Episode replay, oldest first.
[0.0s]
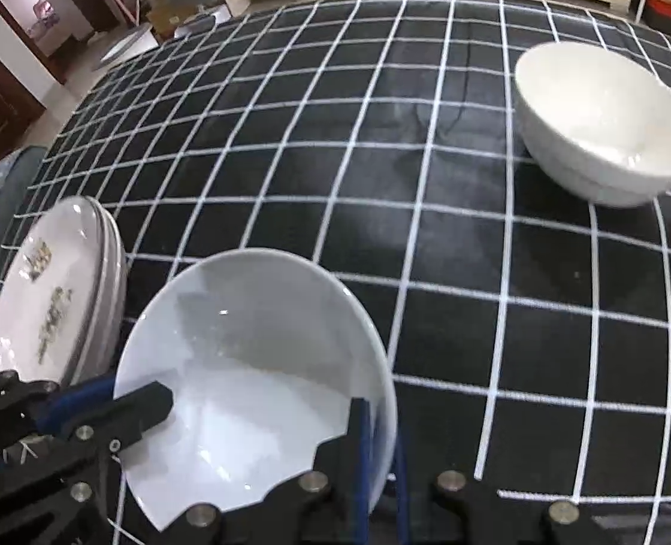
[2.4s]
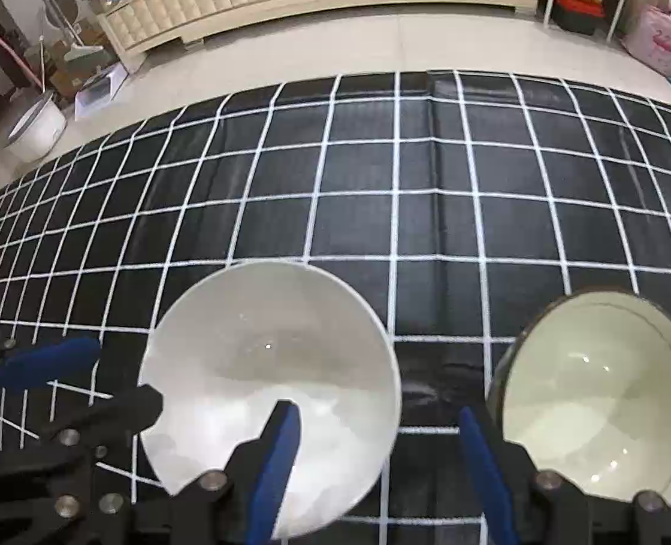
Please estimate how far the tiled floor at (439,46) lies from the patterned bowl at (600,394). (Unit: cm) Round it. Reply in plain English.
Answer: The tiled floor at (439,46) and the patterned bowl at (600,394) sit about 117 centimetres from each other.
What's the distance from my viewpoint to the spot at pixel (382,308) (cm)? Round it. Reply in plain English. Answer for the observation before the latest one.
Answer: The depth at the spot at pixel (382,308) is 18 centimetres.
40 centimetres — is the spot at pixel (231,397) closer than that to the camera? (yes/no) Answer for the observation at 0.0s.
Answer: Yes.
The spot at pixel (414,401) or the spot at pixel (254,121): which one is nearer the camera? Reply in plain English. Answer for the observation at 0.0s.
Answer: Of the spot at pixel (414,401) and the spot at pixel (254,121), the lower depth value goes to the spot at pixel (414,401).
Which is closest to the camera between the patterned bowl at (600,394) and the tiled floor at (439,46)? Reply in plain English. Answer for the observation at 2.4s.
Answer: The patterned bowl at (600,394) and the tiled floor at (439,46) differ in depth, and the closer of them is the patterned bowl.
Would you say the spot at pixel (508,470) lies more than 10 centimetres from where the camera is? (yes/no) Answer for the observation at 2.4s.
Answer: No.
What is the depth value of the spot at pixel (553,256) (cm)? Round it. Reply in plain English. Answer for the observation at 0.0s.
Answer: The distance between the lens and the spot at pixel (553,256) is 17 centimetres.
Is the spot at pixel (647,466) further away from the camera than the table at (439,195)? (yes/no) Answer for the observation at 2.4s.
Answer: No.
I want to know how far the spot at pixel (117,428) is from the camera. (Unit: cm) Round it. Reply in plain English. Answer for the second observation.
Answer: The spot at pixel (117,428) sits 10 centimetres from the camera.
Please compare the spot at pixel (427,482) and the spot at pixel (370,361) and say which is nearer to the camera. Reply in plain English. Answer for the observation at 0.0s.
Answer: Comparing the spot at pixel (427,482) and the spot at pixel (370,361), the smaller distance from the camera belongs to the spot at pixel (427,482).
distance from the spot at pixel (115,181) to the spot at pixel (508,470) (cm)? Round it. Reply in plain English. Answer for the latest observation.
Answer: The real-world distance between the spot at pixel (115,181) and the spot at pixel (508,470) is approximately 36 centimetres.
